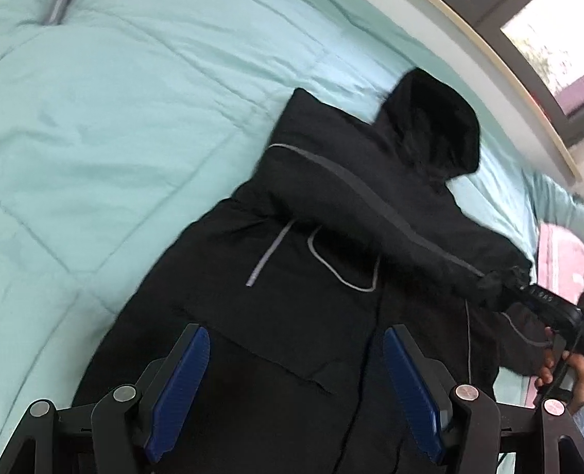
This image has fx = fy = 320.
<question>Who's farther from the camera here, the spot at (570,214) or the spot at (509,470)?</question>
<answer>the spot at (570,214)</answer>
<question>Report the depth value at the spot at (256,83).</question>
<answer>446 mm</answer>
<question>From where this photo was taken, how far away is the spot at (145,263)?</question>
<answer>261 mm</answer>
<question>Would the spot at (144,152) be more than 500 mm from the camera in this shot? Write 1 for yes and 0 for no.</question>
<answer>0</answer>
<question>How far does the camera sit from the spot at (56,81)?</question>
<answer>274 mm</answer>
<question>If I drew a straight line from the spot at (56,81) to the spot at (256,83), how long would it be?</question>
<answer>292 mm</answer>
<question>How far does the camera sit from the spot at (46,113)?</question>
<answer>256 mm</answer>
